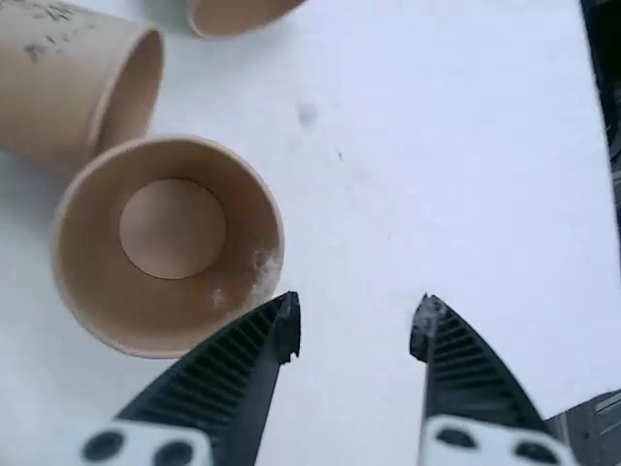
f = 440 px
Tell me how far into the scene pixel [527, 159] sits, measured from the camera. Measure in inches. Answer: 12.0
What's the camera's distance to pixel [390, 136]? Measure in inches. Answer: 10.5
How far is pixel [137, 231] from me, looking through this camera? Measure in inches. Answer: 8.6
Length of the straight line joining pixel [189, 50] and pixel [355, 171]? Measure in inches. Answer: 4.4
